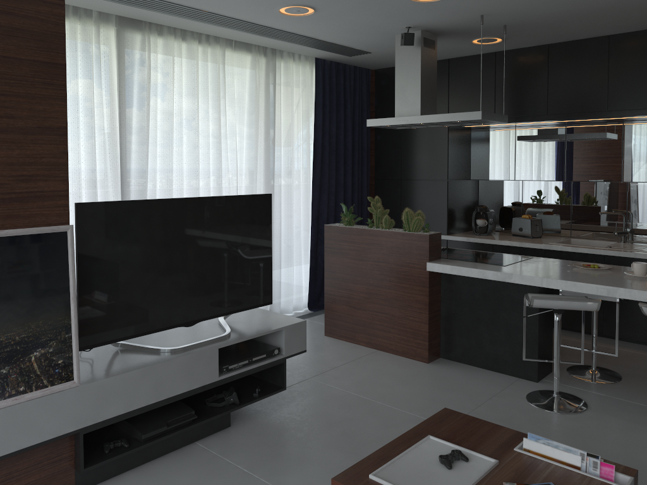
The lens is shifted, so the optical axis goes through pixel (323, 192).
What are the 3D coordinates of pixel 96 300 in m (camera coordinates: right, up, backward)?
(-1.09, -0.52, -2.68)

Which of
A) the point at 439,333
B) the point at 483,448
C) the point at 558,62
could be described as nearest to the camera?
the point at 483,448

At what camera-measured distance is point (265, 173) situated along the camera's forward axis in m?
5.27

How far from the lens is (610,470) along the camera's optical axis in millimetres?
2018

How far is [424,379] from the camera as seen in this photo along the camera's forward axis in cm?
383

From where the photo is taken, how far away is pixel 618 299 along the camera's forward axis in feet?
11.9

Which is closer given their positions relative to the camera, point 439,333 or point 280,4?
point 280,4

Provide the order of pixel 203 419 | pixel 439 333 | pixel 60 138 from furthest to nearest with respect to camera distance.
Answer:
pixel 439 333
pixel 203 419
pixel 60 138

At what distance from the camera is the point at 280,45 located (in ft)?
16.4

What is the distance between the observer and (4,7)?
87.1 inches

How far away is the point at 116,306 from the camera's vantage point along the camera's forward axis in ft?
9.05

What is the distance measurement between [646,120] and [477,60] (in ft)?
5.19

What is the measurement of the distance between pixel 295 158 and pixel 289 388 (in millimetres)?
2484

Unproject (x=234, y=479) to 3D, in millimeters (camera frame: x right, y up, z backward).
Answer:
(-416, -1337, -2600)

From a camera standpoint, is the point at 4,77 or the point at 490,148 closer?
the point at 4,77

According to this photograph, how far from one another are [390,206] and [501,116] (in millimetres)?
2125

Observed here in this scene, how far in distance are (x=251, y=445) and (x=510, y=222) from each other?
3.97 metres

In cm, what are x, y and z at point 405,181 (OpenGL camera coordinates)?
(88, 12, -602)

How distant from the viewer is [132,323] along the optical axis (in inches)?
111

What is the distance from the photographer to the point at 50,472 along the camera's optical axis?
2397 millimetres

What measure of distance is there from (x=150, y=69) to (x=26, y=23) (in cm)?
201

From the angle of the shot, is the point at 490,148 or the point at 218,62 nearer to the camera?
the point at 218,62

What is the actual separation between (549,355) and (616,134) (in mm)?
2283
